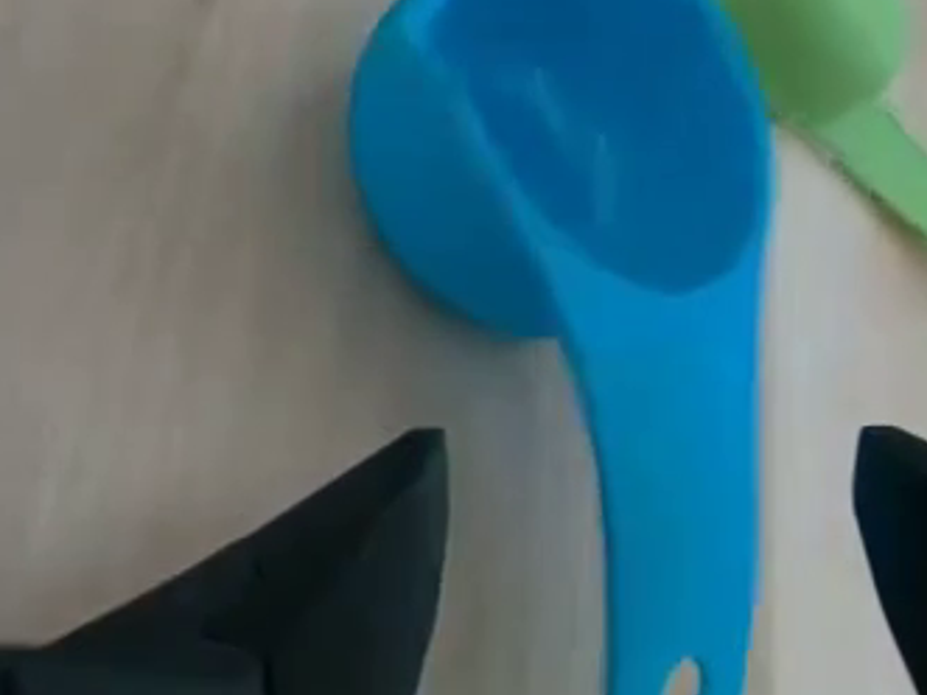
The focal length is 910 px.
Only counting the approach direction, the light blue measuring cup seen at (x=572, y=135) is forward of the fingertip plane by 8.0 centimeters.
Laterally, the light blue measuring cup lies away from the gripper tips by 0.8 centimeters to the left.
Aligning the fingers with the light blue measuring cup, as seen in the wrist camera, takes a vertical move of 2.5 centimeters up.
